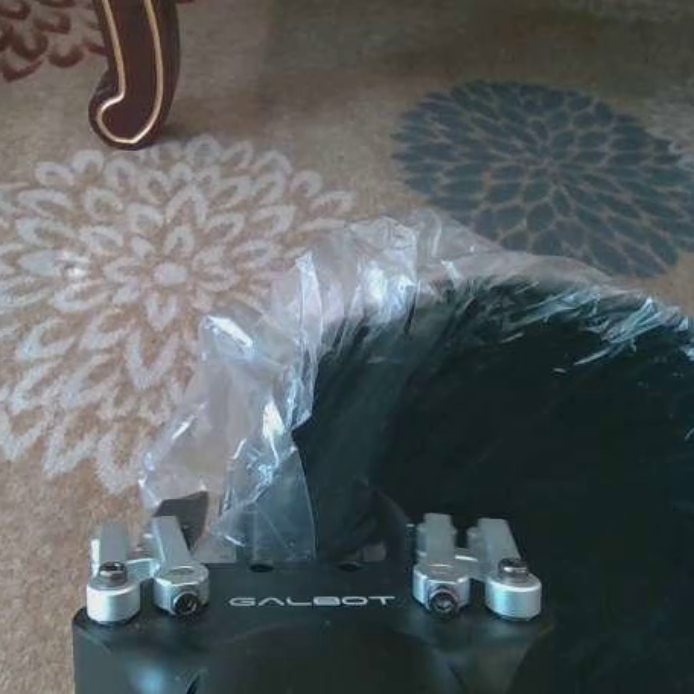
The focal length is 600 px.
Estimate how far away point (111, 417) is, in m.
0.474
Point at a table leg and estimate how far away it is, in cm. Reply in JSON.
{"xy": [134, 69], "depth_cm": 60.5}
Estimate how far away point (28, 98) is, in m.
0.720
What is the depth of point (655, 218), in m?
0.665
